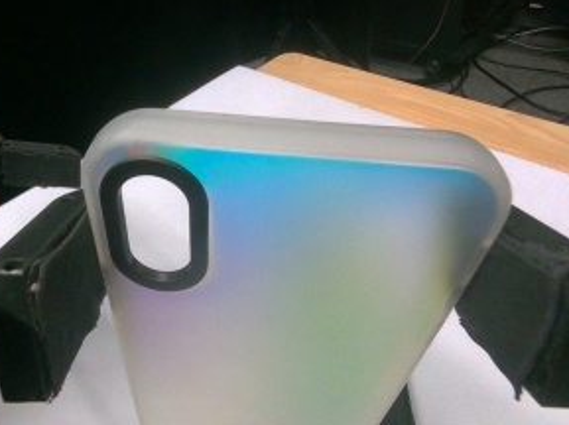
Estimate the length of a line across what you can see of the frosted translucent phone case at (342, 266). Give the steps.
Real span ≈ 6.6 cm
Opposite edges: (101, 266), (477, 266)
Apparent span = 477 − 101 = 376 px
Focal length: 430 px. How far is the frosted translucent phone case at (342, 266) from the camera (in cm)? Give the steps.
Distance = focal length × real span ÷ apparent span = 430 × 6.6 ÷ 376 = 7.5 cm
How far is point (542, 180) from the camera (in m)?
0.345
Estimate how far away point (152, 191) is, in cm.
42.7
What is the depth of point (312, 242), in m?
0.072
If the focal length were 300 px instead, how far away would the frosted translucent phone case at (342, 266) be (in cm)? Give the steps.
Distance = focal length × real span ÷ apparent span = 300 × 6.6 ÷ 376 = 5.3 cm
